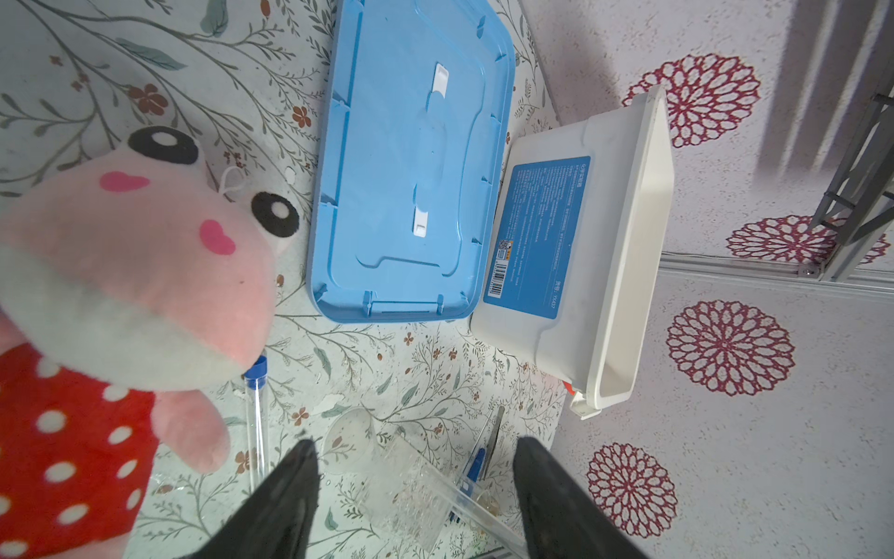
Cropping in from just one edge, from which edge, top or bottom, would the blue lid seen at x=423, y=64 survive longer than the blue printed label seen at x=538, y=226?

bottom

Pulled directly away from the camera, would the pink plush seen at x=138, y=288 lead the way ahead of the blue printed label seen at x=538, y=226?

no

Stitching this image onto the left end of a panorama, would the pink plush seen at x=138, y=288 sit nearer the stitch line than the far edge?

no

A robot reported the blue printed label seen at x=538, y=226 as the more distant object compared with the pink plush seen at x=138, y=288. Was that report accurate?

yes

